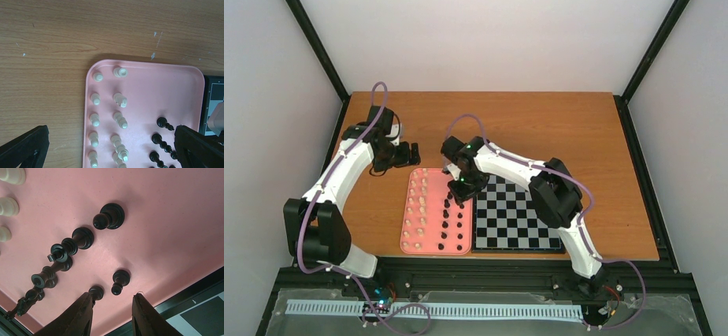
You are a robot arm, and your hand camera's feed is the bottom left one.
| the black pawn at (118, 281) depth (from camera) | 12cm |
